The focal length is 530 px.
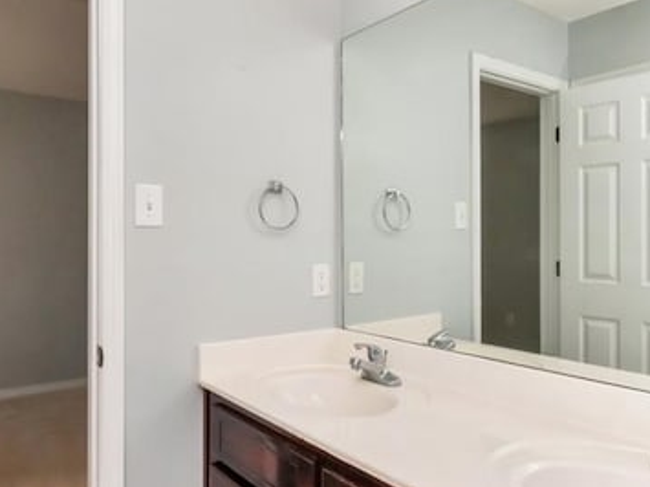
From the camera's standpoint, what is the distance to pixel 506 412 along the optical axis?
1346 millimetres

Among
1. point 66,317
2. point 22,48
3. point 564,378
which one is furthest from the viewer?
point 66,317

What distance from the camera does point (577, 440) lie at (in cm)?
114

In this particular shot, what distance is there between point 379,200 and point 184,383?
920 mm

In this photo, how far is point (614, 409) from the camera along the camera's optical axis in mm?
1174

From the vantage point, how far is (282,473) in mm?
1259

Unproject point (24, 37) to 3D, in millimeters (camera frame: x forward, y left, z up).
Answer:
(3116, 1734, 1189)

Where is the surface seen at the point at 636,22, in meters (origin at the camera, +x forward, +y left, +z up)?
(1.24, -0.73, 0.52)

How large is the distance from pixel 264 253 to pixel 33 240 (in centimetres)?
333

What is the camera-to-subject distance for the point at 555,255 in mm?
1422

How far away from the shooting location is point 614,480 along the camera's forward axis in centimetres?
99

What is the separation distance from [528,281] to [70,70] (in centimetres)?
351

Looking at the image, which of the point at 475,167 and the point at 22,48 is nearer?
the point at 475,167

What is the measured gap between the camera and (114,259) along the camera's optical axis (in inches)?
57.9

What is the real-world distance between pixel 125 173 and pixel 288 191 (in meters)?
0.55

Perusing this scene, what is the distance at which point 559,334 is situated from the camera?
4.56 ft

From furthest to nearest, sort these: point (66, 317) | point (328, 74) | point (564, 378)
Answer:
point (66, 317)
point (328, 74)
point (564, 378)

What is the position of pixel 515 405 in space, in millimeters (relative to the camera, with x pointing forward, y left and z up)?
(1360, -499, -425)

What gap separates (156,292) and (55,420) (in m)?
2.73

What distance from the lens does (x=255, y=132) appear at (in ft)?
5.72

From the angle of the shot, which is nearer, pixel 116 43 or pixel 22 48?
pixel 116 43

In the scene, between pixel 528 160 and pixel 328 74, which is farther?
pixel 328 74

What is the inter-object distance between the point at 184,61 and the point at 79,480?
7.41 ft
